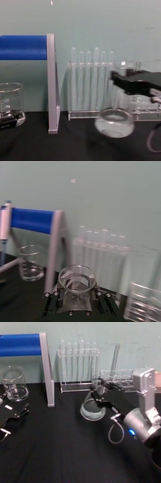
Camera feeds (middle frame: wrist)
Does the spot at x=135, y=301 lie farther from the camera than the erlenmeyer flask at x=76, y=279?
yes

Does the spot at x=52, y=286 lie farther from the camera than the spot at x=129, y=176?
yes

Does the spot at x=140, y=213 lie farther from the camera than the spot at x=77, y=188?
no

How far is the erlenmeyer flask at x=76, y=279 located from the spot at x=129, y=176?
31.1 cm

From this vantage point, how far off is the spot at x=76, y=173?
40.5 cm

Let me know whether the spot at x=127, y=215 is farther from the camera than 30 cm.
yes

